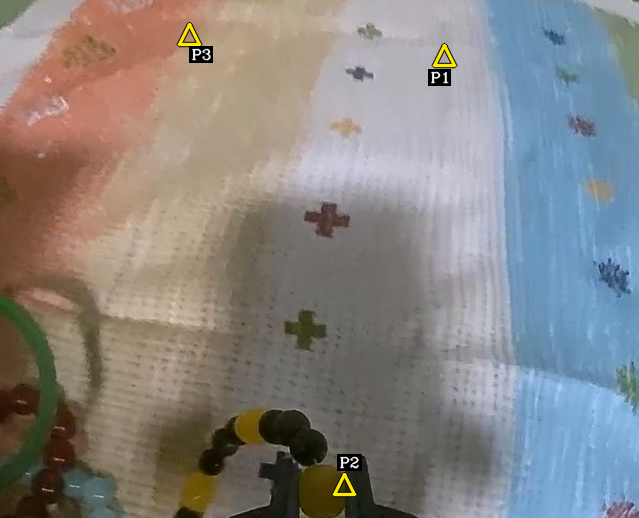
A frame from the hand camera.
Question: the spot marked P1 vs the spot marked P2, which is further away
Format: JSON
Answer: {"answer": "spot marked P1"}

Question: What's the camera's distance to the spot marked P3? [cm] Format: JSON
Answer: {"answer_cm": 30.8}

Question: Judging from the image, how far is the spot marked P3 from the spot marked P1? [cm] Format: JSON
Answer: {"answer_cm": 16.8}

